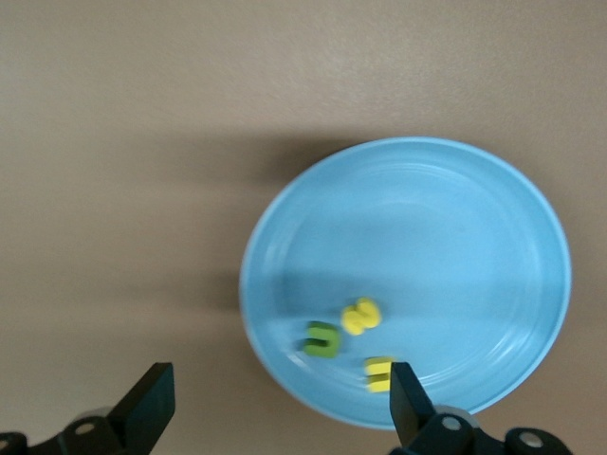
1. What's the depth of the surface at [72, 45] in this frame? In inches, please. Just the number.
8.3
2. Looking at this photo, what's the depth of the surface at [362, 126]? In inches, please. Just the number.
8.5
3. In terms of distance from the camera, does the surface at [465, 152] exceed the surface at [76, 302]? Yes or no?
No
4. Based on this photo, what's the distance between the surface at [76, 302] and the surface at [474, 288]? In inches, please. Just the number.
11.0
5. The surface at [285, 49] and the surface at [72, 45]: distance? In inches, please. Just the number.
4.9
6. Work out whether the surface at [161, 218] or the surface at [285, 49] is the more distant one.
surface at [161, 218]
